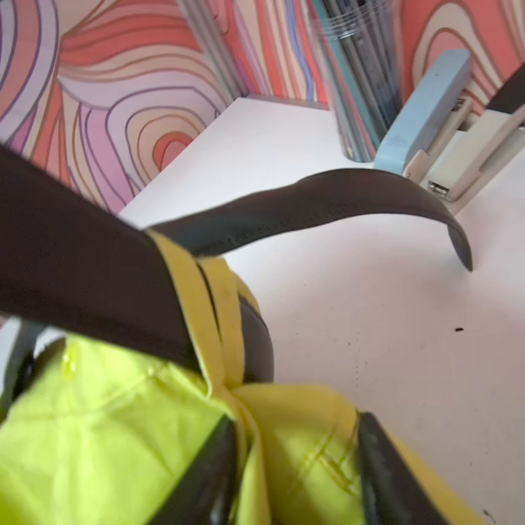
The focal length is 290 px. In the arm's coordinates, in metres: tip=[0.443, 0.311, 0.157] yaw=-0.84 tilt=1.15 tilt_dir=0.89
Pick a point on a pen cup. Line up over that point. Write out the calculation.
Pen cup: pixel (354, 28)
Going straight down, the gripper lands at: (303, 429)
Offset right in the image ≈ 0.049 m
Offset up in the image ≈ 0.302 m
Image right, in the arm's axes = (cos(yaw), sin(yaw)) = (cos(-0.84), sin(-0.84)) = (0.667, -0.745)
Image up, in the arm's axes = (-sin(yaw), cos(yaw)) = (0.745, 0.667)
Move = offset right × image right + offset up × image up = 0.049 × (0.667, -0.745) + 0.302 × (0.745, 0.667) = (0.258, 0.165) m
New position = tip + move = (0.443, 0.311) + (0.258, 0.165) = (0.701, 0.476) m
Length of the move = √(0.258² + 0.165²) = 0.306 m
Lined up before the move (within 0.02 m)? 0.306 ≥ 0.02, so no
